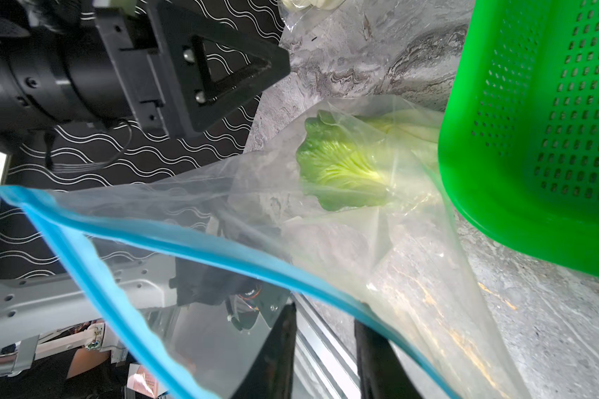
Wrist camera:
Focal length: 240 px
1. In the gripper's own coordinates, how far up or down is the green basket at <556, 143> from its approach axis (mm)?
up: 26 mm
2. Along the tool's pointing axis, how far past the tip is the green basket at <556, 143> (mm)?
136 mm
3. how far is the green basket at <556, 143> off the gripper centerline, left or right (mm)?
right: 196 mm
